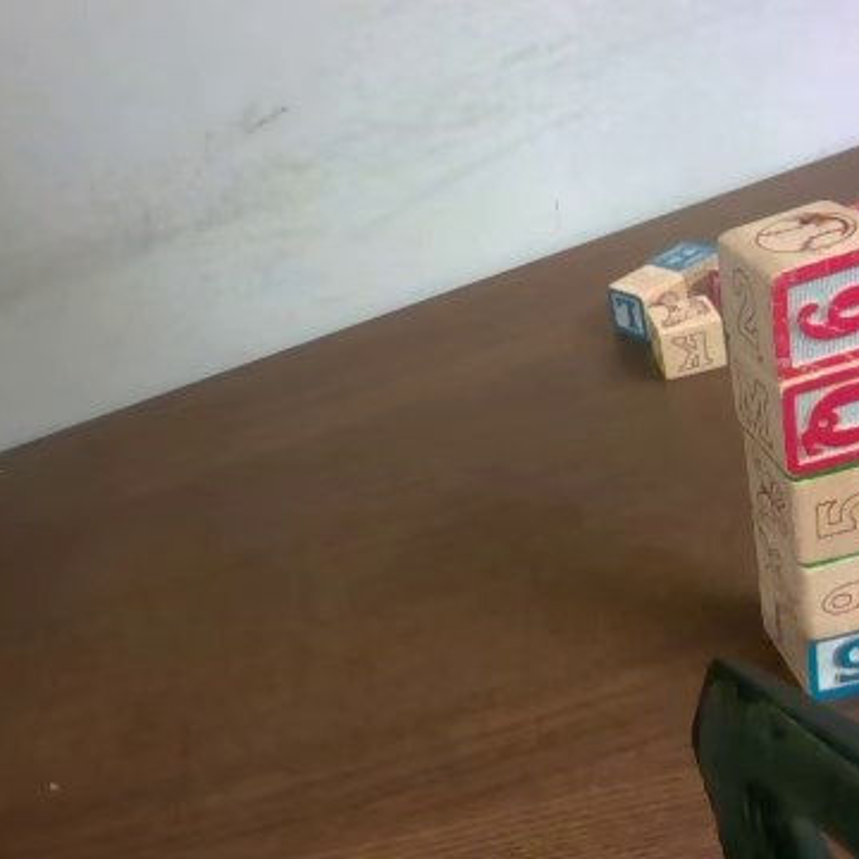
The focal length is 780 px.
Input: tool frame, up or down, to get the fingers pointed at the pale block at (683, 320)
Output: down
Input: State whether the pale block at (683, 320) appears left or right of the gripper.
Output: right
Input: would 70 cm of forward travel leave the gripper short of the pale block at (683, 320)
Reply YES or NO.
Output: NO
